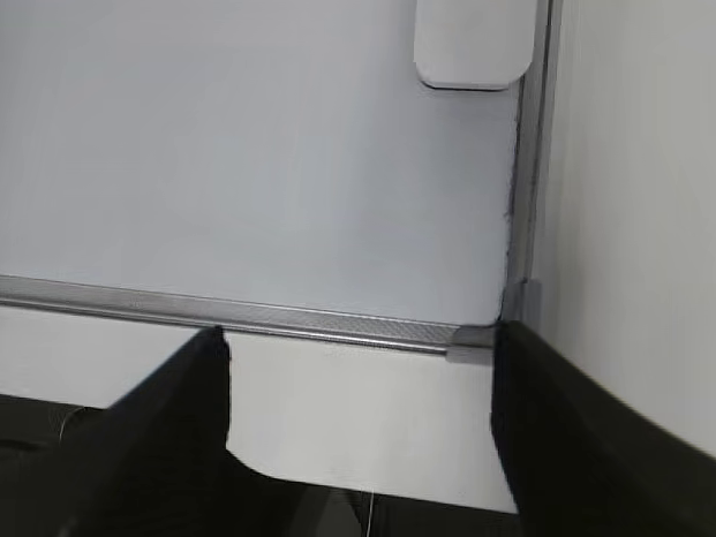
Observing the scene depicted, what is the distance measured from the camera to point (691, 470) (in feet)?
0.225

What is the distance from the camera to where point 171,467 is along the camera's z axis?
9.1cm

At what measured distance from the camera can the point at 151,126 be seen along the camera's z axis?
335mm

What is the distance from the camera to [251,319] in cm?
32.1

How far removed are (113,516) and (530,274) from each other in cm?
26.4

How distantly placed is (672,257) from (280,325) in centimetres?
21.5

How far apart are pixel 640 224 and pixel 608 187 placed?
0.085ft

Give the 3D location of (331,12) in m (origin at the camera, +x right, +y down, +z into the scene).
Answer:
(-0.015, -0.149, 0.324)

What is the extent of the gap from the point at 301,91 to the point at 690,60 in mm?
214

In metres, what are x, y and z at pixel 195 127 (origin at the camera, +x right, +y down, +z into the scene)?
(-0.096, -0.083, 0.332)

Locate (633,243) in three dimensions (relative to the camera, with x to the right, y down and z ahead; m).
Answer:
(0.148, -0.013, 0.305)

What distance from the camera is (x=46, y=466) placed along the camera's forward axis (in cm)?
7.4

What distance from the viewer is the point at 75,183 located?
0.340 meters

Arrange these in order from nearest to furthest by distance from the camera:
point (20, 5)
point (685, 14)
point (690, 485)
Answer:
point (690, 485), point (685, 14), point (20, 5)

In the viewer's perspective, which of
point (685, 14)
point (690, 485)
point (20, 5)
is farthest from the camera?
point (20, 5)

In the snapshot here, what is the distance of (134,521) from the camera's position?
0.250ft

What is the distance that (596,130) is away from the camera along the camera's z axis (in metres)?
0.309

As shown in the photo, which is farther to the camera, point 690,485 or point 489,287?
point 489,287

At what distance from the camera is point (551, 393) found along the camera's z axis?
0.291 ft

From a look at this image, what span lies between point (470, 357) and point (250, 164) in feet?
0.541

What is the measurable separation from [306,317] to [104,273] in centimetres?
12.3

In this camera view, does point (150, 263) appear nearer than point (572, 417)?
No
